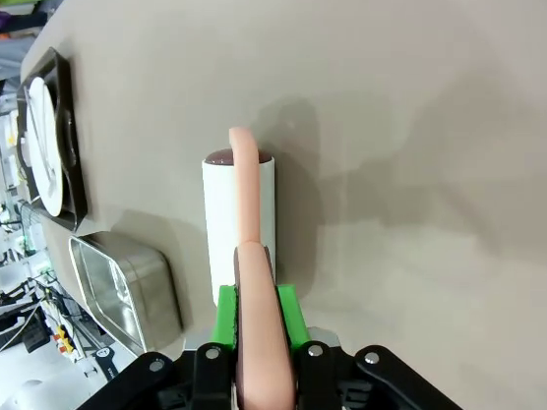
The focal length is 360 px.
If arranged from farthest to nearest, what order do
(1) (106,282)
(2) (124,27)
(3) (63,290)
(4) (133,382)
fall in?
(3) (63,290), (1) (106,282), (2) (124,27), (4) (133,382)

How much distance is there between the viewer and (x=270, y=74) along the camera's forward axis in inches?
8.47

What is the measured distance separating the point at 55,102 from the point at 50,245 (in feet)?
1.505

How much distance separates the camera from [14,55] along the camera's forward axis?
1.574m

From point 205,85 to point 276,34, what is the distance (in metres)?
0.076

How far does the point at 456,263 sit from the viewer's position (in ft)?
0.542

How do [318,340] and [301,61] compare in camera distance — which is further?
[301,61]

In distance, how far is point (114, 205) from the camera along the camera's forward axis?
16.57 inches

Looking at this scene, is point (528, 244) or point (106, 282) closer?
point (528, 244)

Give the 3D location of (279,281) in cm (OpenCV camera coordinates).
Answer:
(0.5, 5.5, 25.4)

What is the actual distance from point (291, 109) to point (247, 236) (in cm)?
8.2

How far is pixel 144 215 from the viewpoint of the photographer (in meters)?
0.370

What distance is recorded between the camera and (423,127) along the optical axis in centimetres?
16.2

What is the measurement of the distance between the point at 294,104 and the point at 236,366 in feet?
0.500

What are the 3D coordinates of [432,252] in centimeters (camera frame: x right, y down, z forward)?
(8.3, 2.4, 17.3)

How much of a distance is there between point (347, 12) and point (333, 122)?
0.063 meters

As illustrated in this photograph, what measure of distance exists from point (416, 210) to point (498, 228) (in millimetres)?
44

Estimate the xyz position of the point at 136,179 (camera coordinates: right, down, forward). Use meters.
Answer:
(-0.147, -0.028, 0.364)

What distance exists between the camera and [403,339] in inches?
7.69

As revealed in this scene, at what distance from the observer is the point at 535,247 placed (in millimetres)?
135

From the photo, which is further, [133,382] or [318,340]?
[318,340]

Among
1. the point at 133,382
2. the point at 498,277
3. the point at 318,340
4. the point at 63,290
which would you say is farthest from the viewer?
the point at 63,290

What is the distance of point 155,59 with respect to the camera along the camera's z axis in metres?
0.291
